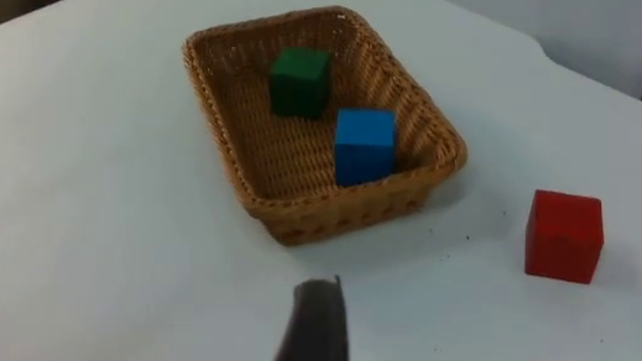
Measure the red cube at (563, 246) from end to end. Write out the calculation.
Real size ≈ 6.5 cm
Edge pixels: (558, 279), (571, 196)
Apparent size = sqrt((571 - 558)^2 + (279 - 196)^2) = 84 px
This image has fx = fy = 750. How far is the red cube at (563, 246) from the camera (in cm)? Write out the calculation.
Distance from the camera = focal length * real size / apparent size = 750 * 6.5 / 84 = 58.0 cm
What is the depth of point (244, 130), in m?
0.744
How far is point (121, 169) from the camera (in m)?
0.720
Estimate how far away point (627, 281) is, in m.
0.591
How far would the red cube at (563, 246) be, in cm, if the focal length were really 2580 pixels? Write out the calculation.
Distance from the camera = focal length * real size / apparent size = 2580 * 6.5 / 84 = 199.6 cm
